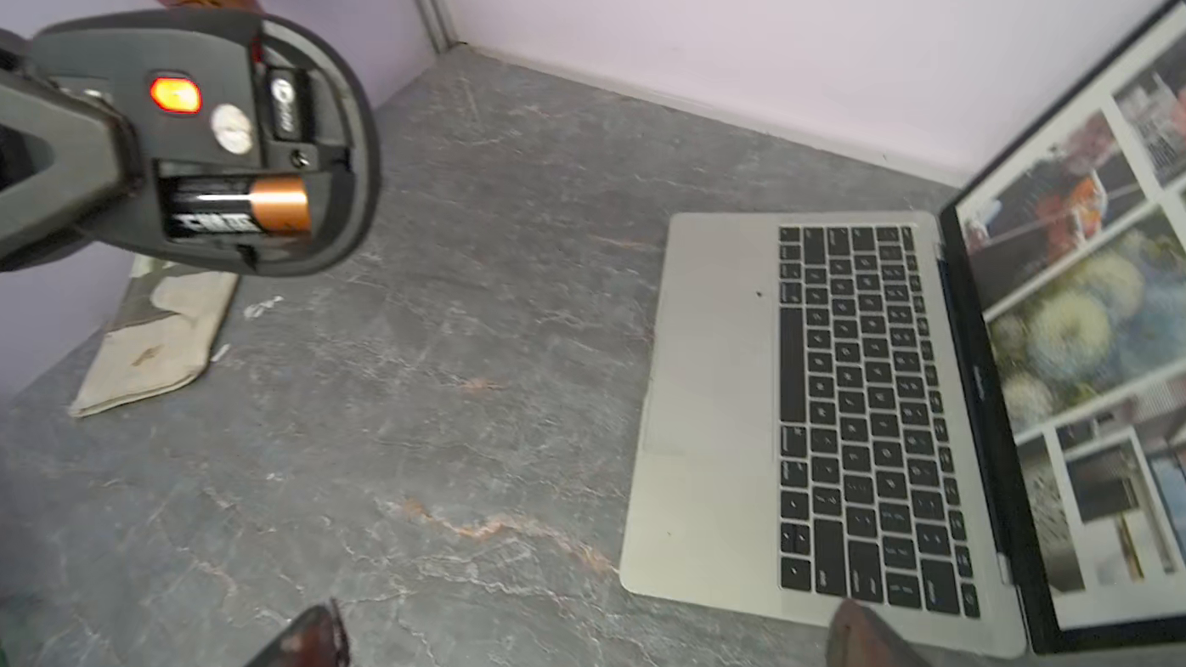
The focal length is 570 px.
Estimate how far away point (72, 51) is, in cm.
12.8
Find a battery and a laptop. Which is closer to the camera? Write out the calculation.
Battery: pixel (245, 203), depth: about 13.7 cm
Laptop: pixel (1027, 420), depth: about 33.5 cm
Compare the depths: 13.7 < 33.5
Answer: battery
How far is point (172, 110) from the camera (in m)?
0.129
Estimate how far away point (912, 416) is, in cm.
37.0
